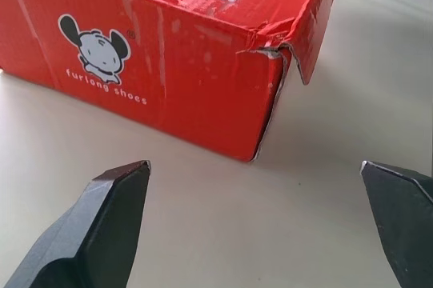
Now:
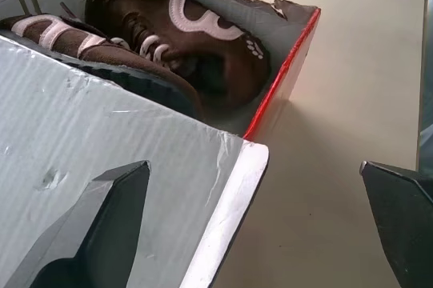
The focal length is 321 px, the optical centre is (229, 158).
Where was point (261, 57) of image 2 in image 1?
hidden
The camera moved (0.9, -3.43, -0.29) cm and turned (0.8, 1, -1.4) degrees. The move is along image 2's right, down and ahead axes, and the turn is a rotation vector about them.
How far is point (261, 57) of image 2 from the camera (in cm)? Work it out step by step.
Match in image 1: hidden, so can't triangulate
Depth ≈ 22.7 cm
